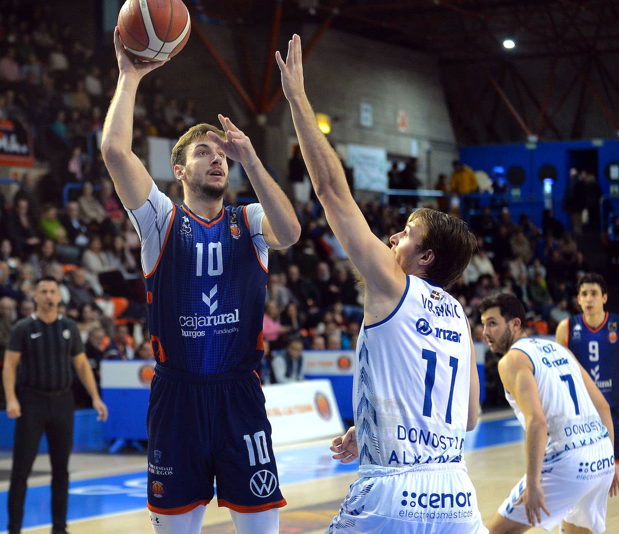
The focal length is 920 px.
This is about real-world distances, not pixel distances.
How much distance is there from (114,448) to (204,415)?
810 cm

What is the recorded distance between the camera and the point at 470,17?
82.6ft

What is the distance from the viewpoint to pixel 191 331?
382 centimetres

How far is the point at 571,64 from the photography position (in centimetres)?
3026

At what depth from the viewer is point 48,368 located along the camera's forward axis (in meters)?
7.43

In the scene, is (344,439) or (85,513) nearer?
(344,439)

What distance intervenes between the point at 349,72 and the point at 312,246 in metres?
7.26

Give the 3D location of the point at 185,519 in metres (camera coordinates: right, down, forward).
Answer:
(-0.51, 1.04, 3.80)

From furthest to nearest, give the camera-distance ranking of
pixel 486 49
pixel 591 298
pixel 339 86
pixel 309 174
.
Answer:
pixel 486 49 → pixel 339 86 → pixel 591 298 → pixel 309 174

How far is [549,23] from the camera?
28293mm

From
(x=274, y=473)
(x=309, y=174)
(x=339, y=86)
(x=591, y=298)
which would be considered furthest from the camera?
(x=339, y=86)

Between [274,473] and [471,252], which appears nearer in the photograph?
[471,252]

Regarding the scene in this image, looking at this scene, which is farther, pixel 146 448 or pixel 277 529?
pixel 146 448

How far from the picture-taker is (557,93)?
100ft

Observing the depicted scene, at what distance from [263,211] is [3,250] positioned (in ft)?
33.9

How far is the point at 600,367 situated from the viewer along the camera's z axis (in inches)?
284

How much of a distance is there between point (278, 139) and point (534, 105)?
12437 millimetres

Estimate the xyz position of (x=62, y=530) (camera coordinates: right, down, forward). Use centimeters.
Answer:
(-191, 204, 713)

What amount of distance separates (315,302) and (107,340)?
559 cm

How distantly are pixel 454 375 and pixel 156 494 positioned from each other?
141cm

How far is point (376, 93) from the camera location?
83.7 feet

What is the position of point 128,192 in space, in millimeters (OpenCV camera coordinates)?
(-721, -299, 3675)

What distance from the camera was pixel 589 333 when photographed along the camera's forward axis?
7.30 m
